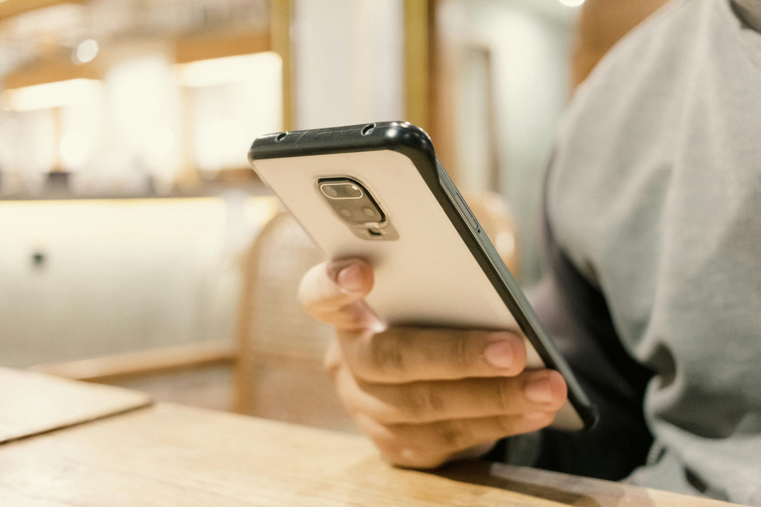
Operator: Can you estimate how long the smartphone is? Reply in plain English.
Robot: The longest side of the smartphone is approximately 0.173 m.
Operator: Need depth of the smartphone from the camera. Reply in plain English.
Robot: The smartphone is at a depth of 0.311 m.
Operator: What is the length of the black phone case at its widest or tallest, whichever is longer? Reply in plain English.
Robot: Lengthwise, the black phone case comes in at around 0.145 m.
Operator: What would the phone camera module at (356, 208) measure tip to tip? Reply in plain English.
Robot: Taking its longest dimension, the phone camera module at (356, 208) measures about 0.039 m.
